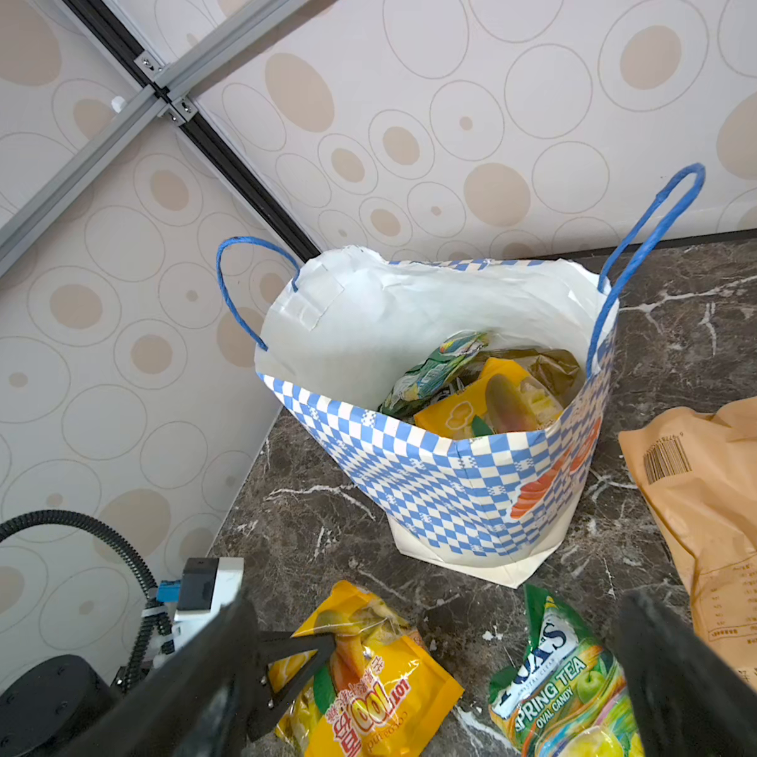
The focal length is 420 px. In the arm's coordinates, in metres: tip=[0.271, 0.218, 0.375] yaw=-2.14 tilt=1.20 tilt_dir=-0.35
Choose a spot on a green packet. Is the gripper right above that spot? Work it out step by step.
Green packet: pixel (558, 703)
Spot straight below the gripper: (652, 701)
Error right in the picture ≈ -0.060 m
Error up in the picture ≈ -0.001 m
Picture right, in the arm's axes = (cos(yaw), sin(yaw)) = (cos(-2.14), sin(-2.14)) = (-0.539, -0.842)
Picture up, in the arm's axes = (-sin(yaw), cos(yaw)) = (0.842, -0.539)
Move = error right · picture right + error up · picture up = -0.060 · (-0.539, -0.842) + (-0.001) · (0.842, -0.539) = (0.031, 0.051) m
New position = tip + move = (0.271, 0.218) + (0.031, 0.051) = (0.302, 0.269) m
Length of the move = √(0.031² + 0.051²) = 0.060 m
Lined up (within 0.02 m)? 0.060 ≥ 0.02, so no
